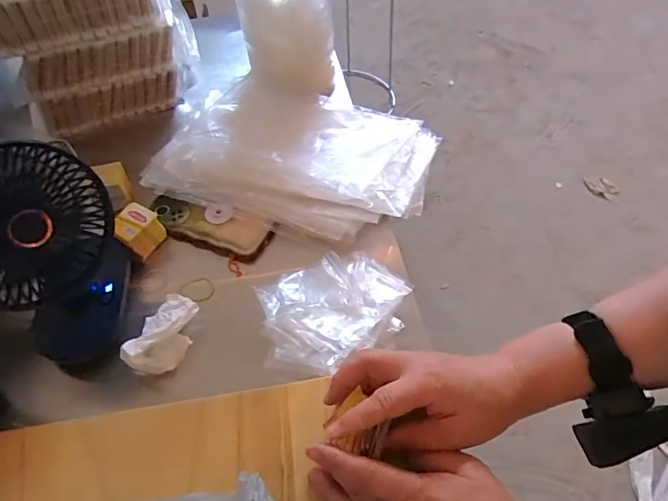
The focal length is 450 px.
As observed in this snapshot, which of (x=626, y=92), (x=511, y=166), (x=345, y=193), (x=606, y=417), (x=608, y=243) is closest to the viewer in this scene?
(x=606, y=417)

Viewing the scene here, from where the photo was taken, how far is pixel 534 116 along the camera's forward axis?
1.432 metres

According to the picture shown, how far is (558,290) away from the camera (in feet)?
3.370

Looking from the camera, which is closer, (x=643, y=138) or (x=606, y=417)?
(x=606, y=417)

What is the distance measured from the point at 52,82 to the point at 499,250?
3.110 feet

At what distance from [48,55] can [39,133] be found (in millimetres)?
127

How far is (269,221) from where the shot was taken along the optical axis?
1.823ft

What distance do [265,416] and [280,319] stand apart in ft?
0.364

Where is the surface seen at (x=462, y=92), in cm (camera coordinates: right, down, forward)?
(43.2, -53.2, 151.5)

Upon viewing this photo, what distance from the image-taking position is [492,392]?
0.328 m

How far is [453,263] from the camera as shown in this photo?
1.064m

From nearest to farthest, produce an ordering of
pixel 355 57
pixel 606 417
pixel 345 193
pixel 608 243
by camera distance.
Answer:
pixel 606 417
pixel 345 193
pixel 608 243
pixel 355 57

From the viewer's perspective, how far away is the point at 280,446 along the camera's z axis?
0.356 m

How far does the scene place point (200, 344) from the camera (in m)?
0.512

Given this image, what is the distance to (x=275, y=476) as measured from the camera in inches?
13.47

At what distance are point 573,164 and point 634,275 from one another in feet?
1.415

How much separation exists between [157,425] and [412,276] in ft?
2.416

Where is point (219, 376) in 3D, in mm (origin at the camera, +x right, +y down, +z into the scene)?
(-131, 144, 516)

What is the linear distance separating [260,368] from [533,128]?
124.1cm

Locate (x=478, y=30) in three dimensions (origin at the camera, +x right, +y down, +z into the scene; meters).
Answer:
(0.564, -0.859, 1.757)

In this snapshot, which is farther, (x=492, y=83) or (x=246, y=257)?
(x=492, y=83)

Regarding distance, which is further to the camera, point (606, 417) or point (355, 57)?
point (355, 57)

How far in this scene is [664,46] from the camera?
1.527 meters
